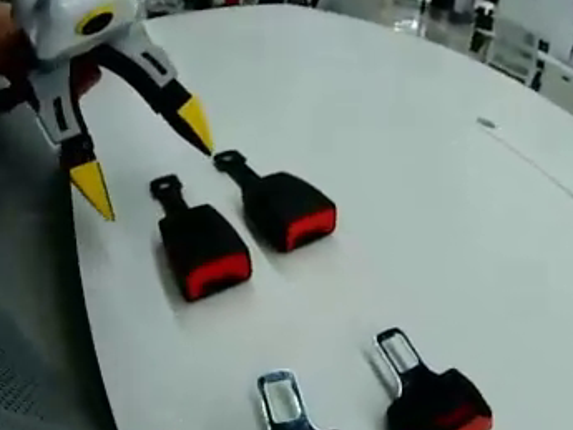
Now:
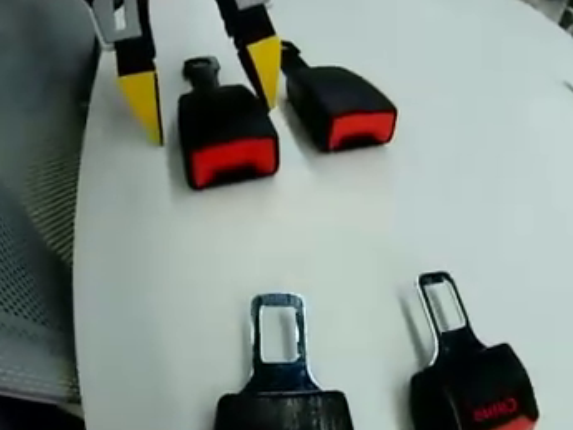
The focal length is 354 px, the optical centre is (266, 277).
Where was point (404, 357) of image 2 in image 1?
[377, 397]
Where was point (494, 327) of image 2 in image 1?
[445, 358]
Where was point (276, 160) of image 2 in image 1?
[249, 267]
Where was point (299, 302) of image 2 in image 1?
[291, 375]
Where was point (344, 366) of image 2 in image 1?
[334, 414]
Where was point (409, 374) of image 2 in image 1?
[384, 407]
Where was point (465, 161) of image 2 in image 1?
[399, 229]
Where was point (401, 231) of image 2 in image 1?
[356, 303]
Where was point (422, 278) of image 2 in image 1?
[379, 336]
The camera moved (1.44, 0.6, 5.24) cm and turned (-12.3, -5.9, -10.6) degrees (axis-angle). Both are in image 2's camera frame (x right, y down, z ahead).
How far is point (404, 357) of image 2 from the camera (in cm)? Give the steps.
Match in image 1: (377, 397)
Lens distortion: too large to triangulate
Depth by eye ~ 15.8 cm
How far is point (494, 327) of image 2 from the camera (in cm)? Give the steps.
Match in image 1: (445, 358)
Lens distortion: too large to triangulate
Depth by eye ~ 16.6 cm
